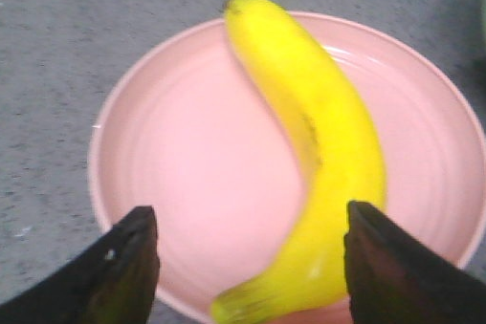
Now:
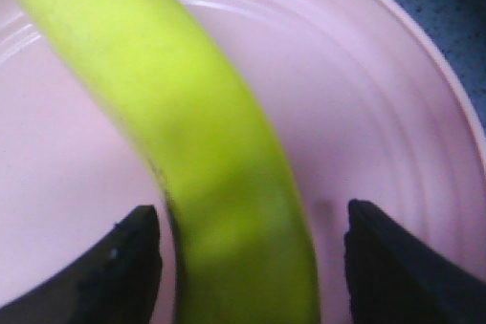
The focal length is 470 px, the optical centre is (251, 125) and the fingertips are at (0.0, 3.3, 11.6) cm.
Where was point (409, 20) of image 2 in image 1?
[456, 89]
